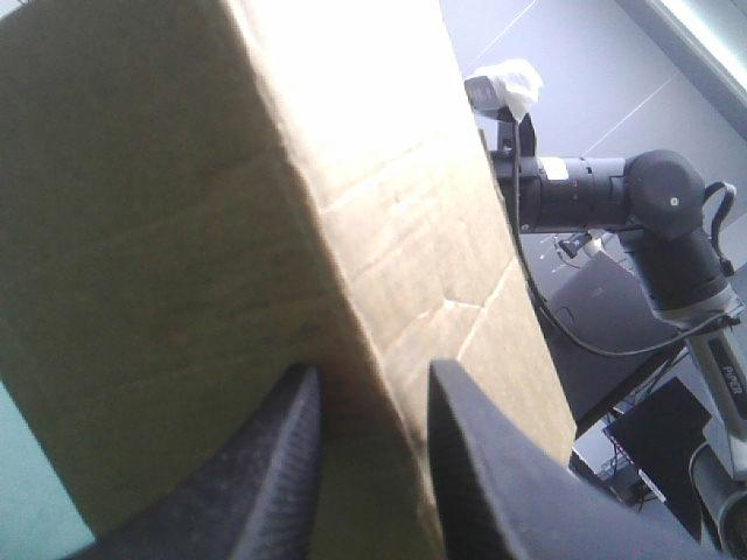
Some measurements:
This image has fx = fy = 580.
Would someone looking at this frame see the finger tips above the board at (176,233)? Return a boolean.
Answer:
false
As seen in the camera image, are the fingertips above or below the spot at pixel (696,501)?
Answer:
above
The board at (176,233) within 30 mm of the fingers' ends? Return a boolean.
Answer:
false
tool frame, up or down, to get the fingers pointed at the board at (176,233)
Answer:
up
